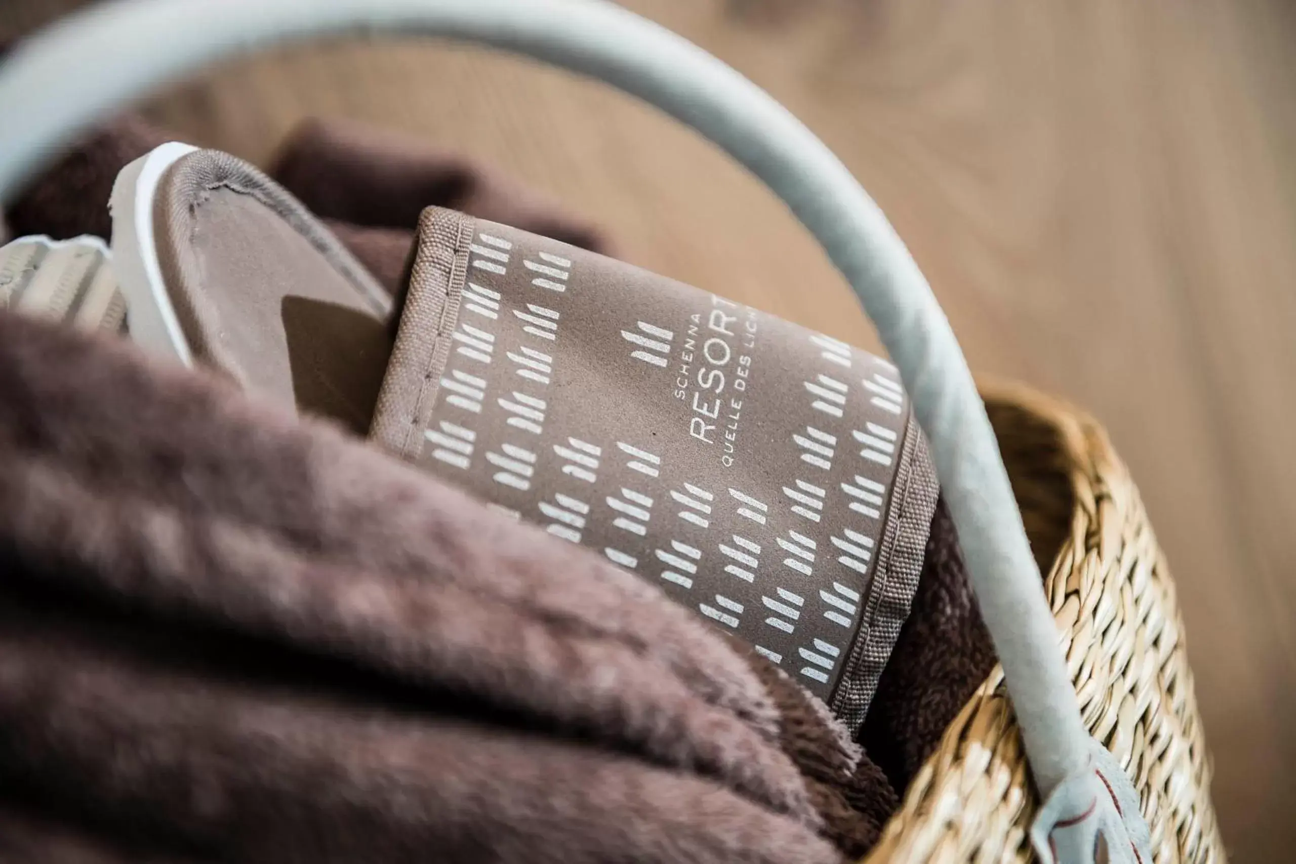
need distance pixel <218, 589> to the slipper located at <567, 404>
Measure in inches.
3.9 inches
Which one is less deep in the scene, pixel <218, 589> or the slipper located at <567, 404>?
pixel <218, 589>
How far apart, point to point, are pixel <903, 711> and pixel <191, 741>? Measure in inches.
6.9 inches
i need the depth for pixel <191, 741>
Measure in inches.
5.7 inches
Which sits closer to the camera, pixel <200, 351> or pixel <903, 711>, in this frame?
pixel <200, 351>
